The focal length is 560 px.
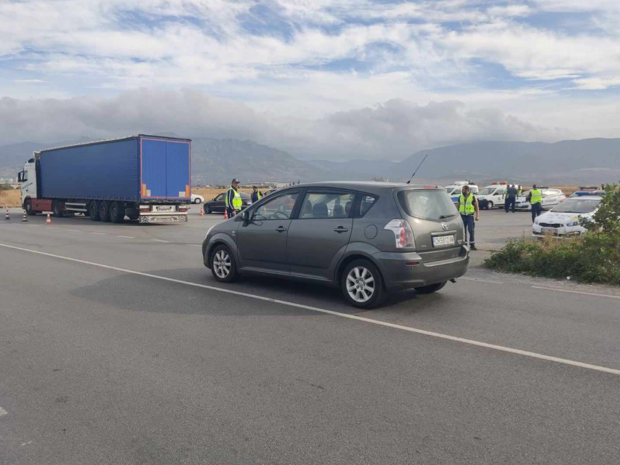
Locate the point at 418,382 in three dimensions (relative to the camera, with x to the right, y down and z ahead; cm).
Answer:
(89, 124, 463)

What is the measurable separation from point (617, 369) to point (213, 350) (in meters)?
3.71

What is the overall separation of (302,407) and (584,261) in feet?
24.9

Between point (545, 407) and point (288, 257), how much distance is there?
4593 millimetres

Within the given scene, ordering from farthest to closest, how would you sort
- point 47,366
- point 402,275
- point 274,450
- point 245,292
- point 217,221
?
point 217,221, point 245,292, point 402,275, point 47,366, point 274,450

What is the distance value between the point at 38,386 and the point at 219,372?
1440 millimetres

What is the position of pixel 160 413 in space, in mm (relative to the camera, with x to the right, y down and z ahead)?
(-1059, 1289, 4041)

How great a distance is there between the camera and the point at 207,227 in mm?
23712

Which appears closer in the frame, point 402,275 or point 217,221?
point 402,275

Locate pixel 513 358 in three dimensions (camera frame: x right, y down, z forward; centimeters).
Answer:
(191, 118, 526)

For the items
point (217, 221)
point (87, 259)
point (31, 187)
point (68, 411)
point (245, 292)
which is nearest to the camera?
point (68, 411)

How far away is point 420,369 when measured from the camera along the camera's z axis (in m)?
4.96

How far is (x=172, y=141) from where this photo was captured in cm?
2441

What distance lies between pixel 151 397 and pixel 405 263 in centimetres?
366

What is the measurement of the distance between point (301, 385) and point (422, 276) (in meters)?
3.03

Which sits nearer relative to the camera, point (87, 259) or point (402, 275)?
point (402, 275)

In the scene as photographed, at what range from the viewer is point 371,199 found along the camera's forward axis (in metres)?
7.41

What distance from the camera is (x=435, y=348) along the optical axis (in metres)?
5.60

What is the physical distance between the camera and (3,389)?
15.0 feet

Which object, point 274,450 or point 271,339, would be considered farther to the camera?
point 271,339

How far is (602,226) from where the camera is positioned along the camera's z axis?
33.7ft

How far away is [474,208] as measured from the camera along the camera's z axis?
1449 cm

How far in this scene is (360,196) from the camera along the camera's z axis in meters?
7.53
